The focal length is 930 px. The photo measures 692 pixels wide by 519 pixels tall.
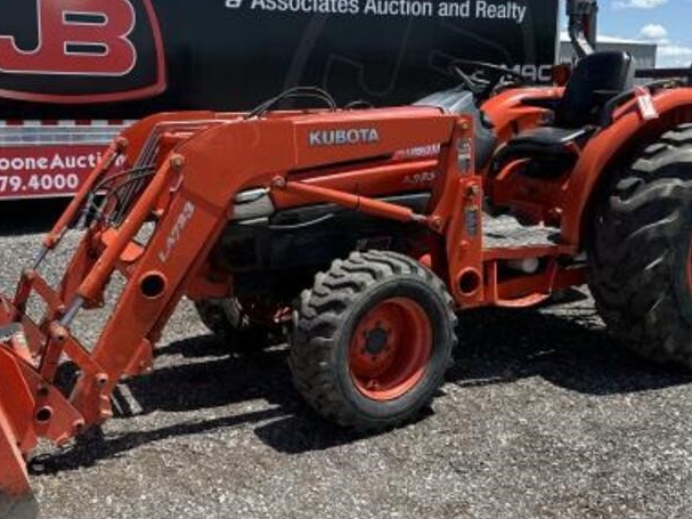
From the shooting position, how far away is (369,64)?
31.1ft

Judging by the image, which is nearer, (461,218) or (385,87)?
(461,218)

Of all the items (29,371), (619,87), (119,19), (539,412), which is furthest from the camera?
(119,19)

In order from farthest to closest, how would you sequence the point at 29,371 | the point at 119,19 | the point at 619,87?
1. the point at 119,19
2. the point at 619,87
3. the point at 29,371

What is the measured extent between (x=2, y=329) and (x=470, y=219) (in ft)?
7.20

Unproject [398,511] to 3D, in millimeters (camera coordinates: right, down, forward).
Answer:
(188, 913, 3457)

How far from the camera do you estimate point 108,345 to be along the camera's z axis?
143 inches

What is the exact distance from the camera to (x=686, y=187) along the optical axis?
182 inches

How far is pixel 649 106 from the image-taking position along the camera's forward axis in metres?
4.80

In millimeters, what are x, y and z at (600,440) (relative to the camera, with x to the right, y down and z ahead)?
(1080, 769, 4084)

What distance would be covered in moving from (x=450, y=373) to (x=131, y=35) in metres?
4.98

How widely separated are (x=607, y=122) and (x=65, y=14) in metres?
5.17

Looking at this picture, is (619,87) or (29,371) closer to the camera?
(29,371)

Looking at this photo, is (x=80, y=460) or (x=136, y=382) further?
(x=136, y=382)

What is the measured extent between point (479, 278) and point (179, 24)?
197 inches

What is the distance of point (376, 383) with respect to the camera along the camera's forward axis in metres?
4.20

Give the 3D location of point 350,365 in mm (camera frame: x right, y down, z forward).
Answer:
(18, 455, 4063)

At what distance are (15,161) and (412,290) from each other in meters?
5.25

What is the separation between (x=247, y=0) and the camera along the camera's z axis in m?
8.73

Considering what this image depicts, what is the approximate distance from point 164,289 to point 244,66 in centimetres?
552

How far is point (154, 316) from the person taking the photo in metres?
3.73

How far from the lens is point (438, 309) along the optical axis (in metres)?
4.15

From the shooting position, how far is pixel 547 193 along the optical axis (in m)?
5.24
